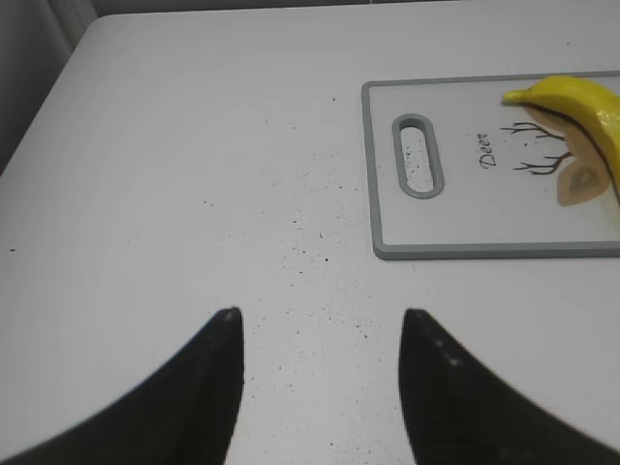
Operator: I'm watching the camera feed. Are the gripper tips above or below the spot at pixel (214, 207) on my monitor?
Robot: below
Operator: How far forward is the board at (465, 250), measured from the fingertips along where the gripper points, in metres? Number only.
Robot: 0.250
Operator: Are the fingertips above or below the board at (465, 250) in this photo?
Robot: below
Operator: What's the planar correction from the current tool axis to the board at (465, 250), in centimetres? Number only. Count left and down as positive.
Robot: [-11.8, 8.6]
